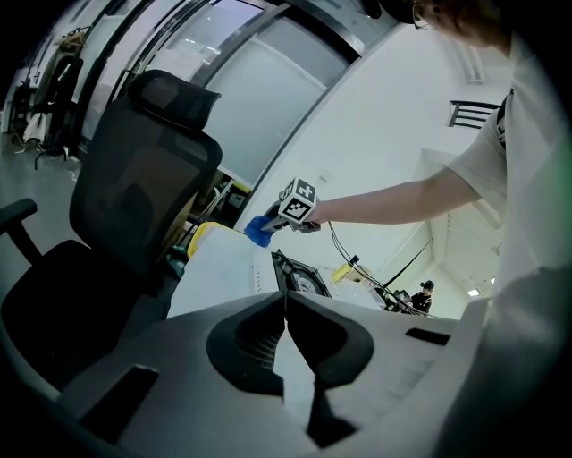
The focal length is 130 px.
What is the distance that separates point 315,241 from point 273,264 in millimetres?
1060

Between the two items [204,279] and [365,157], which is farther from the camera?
[365,157]

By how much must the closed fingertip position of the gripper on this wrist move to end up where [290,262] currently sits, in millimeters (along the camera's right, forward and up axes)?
(14, 312, -59)

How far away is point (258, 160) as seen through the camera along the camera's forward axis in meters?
1.19

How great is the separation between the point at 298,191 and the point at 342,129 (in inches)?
39.08

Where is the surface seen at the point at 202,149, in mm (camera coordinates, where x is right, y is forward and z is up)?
(-245, 337, 233)

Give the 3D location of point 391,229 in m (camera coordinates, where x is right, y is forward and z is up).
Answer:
(1.475, 1.562, -0.030)

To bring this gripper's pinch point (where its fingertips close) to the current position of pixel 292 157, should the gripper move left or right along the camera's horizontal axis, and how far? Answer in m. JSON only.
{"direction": "right", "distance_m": 0.056}

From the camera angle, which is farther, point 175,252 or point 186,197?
point 175,252

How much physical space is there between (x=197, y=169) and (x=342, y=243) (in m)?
1.49

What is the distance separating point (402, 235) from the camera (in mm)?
1728

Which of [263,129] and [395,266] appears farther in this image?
[395,266]

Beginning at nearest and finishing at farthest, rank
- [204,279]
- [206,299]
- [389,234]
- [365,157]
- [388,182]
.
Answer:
[206,299], [204,279], [365,157], [388,182], [389,234]

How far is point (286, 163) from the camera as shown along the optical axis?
3.062ft

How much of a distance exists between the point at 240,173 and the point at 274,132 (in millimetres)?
500

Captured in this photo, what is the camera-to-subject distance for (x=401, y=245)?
181.9 centimetres

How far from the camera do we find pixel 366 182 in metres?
1.15

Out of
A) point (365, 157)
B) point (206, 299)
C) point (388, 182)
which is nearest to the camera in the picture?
point (206, 299)

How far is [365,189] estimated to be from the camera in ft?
3.86

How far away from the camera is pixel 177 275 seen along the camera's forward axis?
31.16 inches

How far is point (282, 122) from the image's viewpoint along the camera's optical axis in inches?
41.44

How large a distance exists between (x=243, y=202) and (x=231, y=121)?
2.600ft

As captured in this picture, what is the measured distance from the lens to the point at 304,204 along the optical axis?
0.30 meters

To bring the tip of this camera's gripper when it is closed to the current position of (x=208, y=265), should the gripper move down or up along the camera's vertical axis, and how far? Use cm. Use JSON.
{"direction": "down", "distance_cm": 4.7}

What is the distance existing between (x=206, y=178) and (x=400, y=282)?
5008 mm

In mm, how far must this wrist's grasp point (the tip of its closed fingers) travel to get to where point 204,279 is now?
271

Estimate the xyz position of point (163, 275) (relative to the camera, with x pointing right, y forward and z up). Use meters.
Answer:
(-0.829, 0.714, -0.335)
